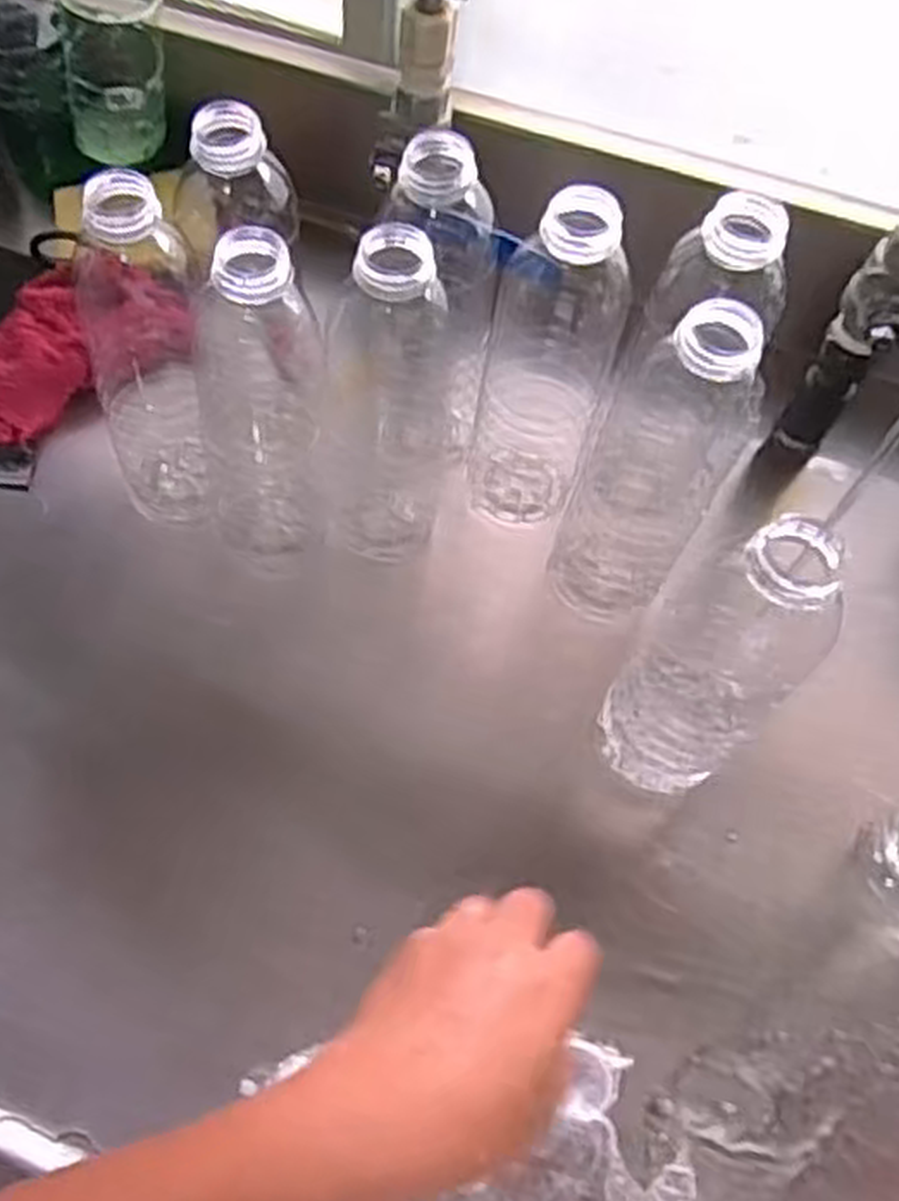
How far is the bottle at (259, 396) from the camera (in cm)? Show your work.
Edges: (261, 227), (261, 565)
True span ≈ 16.7 cm
Span in the image = 565 - 227 = 338 px
Focal length ≈ 1060 px
Depth = focal length × true span / span in the image = 1060 × 16.7 / 338 = 52.4 cm
